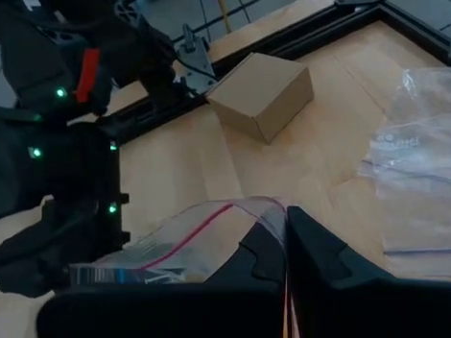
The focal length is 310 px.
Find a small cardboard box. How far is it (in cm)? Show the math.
Pixel: (262, 93)
Edge pixels: (230, 126), (294, 62)
Apparent size = sqrt((294 - 230)^2 + (126 - 62)^2) = 91 px
Real size ≈ 12.2 cm
Distance = focal length * real size / apparent size = 310 * 12.2 / 91 = 41.6 cm
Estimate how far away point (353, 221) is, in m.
0.312
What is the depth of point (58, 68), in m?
0.225
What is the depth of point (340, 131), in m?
0.388
